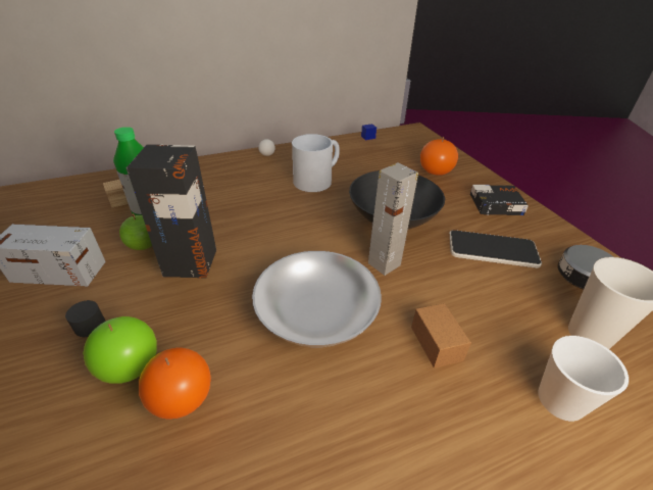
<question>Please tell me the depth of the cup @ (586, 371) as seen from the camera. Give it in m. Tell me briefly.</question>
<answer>Measured from the camera, the cup @ (586, 371) is 0.47 meters away.</answer>
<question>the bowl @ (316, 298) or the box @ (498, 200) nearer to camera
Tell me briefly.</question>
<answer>Checking the bowl @ (316, 298) against the box @ (498, 200), the one with less depth is the bowl.</answer>
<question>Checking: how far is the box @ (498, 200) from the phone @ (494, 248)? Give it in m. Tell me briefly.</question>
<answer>The estimated distance from the phone @ (494, 248) to the box @ (498, 200) is 0.14 meters.</answer>
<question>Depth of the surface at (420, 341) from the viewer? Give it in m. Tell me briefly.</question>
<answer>Seen from the camera, the surface at (420, 341) lies at a depth of 0.54 meters.</answer>
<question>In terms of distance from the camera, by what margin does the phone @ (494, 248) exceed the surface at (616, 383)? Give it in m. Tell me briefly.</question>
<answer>Subtracting the depth of the surface at (616, 383) from that of the phone @ (494, 248) gives 0.27 meters.</answer>
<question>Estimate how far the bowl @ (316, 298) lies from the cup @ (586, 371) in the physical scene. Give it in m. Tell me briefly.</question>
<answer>The real-world distance between the cup @ (586, 371) and the bowl @ (316, 298) is approximately 0.36 meters.</answer>
